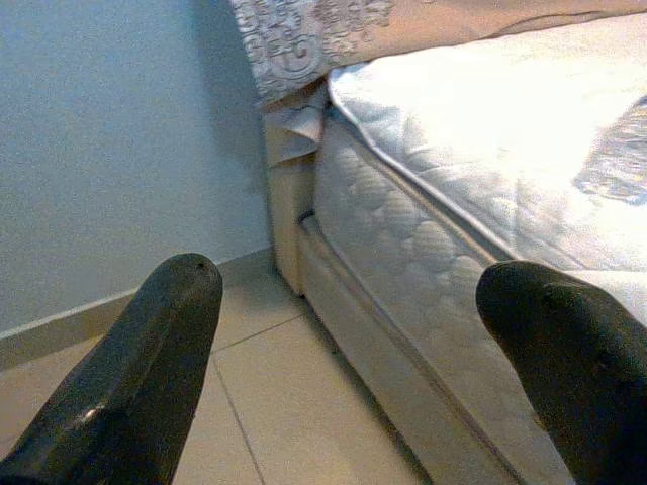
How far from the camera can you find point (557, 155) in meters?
0.43

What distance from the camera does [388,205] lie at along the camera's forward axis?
0.55m

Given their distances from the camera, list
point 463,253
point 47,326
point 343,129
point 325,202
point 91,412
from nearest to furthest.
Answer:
point 91,412 < point 463,253 < point 343,129 < point 325,202 < point 47,326

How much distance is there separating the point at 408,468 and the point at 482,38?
0.76 m

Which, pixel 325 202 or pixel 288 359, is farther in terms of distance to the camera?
pixel 288 359

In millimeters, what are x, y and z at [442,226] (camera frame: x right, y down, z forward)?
(137, -14, 474)

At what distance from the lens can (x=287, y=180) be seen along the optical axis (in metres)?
0.78

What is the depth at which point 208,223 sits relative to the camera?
35.60 inches

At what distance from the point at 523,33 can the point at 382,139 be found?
417mm

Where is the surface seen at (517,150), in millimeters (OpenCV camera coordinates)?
(209, -97, 443)

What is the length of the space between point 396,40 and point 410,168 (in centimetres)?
24.2

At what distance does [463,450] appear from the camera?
0.55 metres

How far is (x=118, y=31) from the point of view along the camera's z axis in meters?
0.64

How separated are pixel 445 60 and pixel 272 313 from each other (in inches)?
25.18

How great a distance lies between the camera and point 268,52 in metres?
0.55

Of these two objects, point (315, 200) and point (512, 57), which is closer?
point (512, 57)

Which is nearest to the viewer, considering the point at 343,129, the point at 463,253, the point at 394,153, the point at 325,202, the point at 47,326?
the point at 463,253

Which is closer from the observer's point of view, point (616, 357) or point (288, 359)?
point (616, 357)

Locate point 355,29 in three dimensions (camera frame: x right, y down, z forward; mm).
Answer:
(45, -302, 588)

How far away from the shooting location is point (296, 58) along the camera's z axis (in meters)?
0.56

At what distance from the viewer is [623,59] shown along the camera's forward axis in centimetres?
62.5

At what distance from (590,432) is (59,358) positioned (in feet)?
3.45

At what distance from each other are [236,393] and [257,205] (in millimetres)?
404
